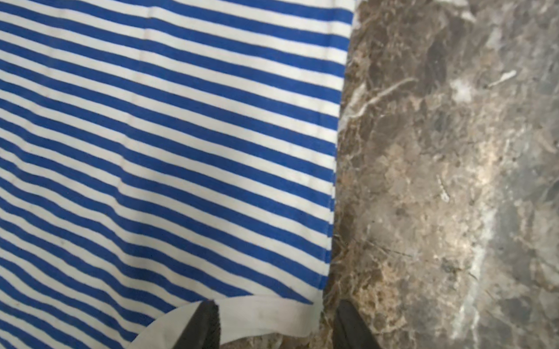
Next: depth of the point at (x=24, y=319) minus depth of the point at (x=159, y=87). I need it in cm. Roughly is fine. roughly 3 cm
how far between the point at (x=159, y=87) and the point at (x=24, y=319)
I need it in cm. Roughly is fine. roughly 14 cm
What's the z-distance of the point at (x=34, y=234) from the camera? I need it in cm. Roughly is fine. roughly 16 cm
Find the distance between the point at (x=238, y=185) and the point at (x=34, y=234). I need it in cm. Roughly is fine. roughly 12 cm
